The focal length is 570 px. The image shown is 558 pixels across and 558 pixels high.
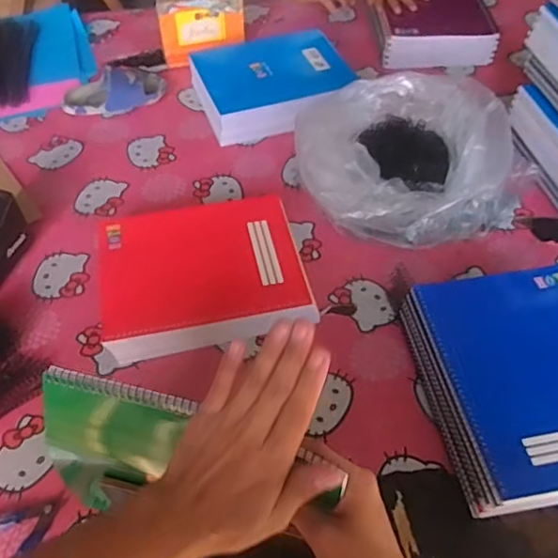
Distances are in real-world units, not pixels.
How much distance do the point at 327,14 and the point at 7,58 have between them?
665 mm

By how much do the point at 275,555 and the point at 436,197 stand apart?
0.475 m

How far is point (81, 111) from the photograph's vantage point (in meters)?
1.015

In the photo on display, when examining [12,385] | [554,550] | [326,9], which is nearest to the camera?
[554,550]

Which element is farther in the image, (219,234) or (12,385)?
(219,234)

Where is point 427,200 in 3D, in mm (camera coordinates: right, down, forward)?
(196, -103, 758)

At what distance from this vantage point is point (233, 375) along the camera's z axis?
16.00 inches

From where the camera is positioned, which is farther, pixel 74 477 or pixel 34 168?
pixel 34 168

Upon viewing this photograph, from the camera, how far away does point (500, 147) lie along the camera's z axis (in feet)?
2.622

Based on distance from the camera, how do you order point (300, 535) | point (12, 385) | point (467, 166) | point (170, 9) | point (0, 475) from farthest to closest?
point (170, 9)
point (467, 166)
point (12, 385)
point (0, 475)
point (300, 535)

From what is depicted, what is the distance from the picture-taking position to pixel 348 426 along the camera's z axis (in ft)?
2.121

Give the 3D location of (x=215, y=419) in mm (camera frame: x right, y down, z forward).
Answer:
(-44, 98, 402)

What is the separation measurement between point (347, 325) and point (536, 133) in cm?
43.8

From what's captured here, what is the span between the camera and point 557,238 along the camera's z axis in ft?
2.711

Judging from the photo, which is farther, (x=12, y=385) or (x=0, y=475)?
(x=12, y=385)

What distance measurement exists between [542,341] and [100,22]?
110.4cm

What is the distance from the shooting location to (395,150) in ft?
2.769

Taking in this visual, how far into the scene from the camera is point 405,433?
640 mm

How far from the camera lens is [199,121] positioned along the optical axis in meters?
1.017

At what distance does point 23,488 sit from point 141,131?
611 millimetres

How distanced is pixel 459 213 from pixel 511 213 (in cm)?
11.2

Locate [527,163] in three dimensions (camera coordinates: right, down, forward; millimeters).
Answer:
(386, -179, 891)

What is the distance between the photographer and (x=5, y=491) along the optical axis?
60.5 cm
